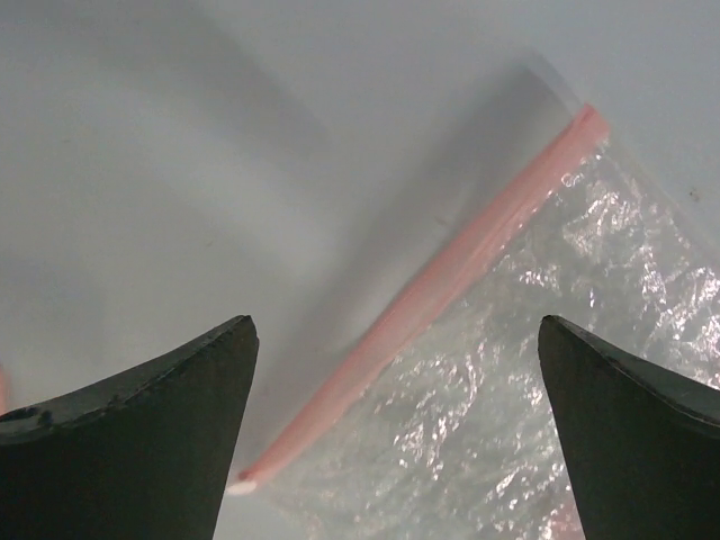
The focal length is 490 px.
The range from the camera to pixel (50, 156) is 236 millimeters.
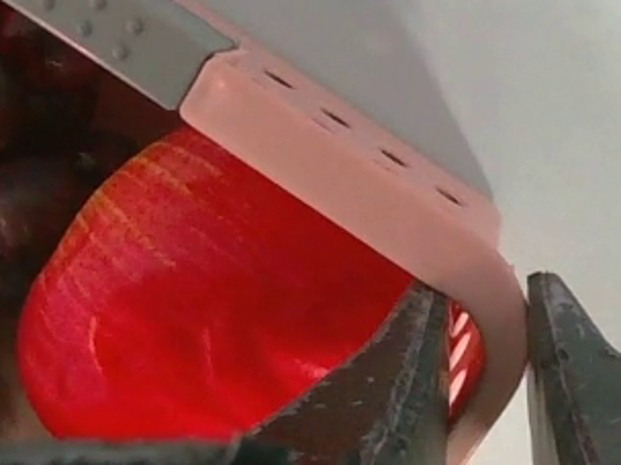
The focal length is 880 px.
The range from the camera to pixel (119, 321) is 155 millimeters.
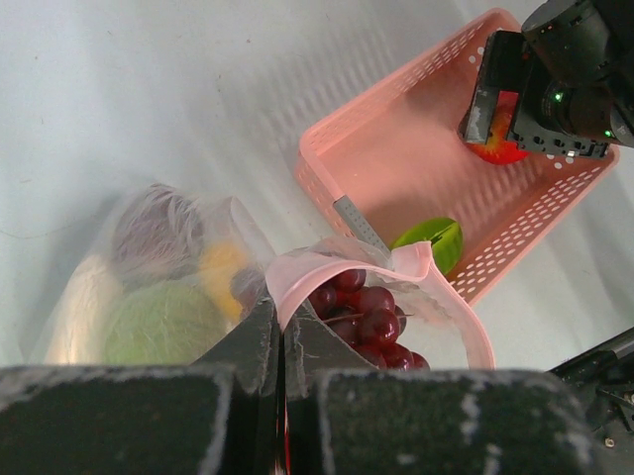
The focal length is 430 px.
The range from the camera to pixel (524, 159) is 531 millimeters.
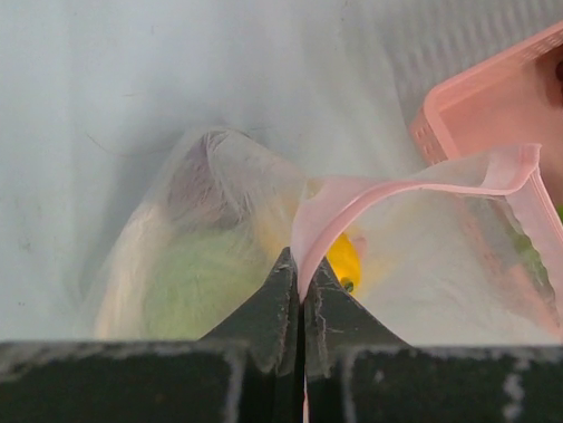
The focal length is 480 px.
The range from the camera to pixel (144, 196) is 414 millimeters.
